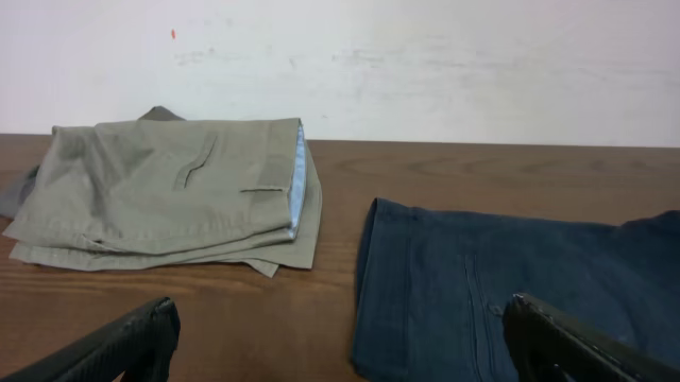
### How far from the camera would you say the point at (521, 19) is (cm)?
~52.8 cm

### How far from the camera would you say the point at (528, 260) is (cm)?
~34.7 cm

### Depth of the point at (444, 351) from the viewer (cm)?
~26.9 cm

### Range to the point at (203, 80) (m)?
~0.534 m

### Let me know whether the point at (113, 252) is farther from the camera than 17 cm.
yes

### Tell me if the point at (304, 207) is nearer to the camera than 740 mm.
yes

